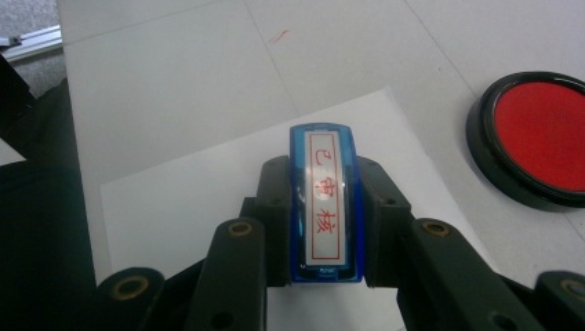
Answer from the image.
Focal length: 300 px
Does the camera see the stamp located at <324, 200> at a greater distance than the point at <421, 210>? No
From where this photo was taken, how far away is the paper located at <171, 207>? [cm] 13.6
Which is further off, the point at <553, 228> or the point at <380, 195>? point at <553, 228>
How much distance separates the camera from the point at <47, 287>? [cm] 13.0
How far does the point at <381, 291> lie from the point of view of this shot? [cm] 12.2
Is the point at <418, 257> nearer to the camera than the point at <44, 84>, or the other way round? point at <418, 257>
